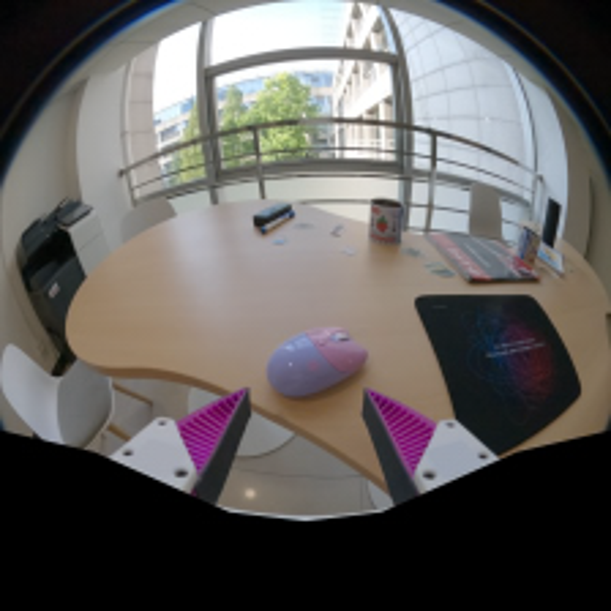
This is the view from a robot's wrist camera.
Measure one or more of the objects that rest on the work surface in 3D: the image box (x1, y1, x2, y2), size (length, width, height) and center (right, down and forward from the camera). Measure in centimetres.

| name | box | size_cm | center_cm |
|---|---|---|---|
| pink and purple computer mouse | [267, 327, 368, 398] | [8.9, 5.8, 3.6] | [1.0, 5.8, 22.7] |

